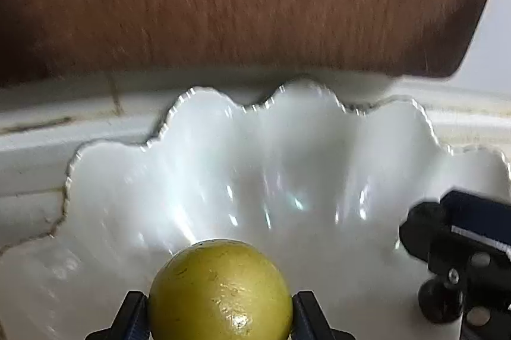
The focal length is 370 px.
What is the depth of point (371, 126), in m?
0.189
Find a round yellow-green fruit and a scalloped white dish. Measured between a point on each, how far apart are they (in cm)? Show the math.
Round yellow-green fruit: pixel (220, 310), depth ≈ 9.8 cm
Scalloped white dish: pixel (283, 153), depth ≈ 19.0 cm
Offset in the image plane ≈ 6.5 cm
Depth offset = 19.0 - 9.8 = 9.2 cm
Distance = √(offset in the image plane² + depth offset²) = √(6.5² + 9.2²) = 11.3 cm
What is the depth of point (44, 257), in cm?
12.2
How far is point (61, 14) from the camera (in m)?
0.125
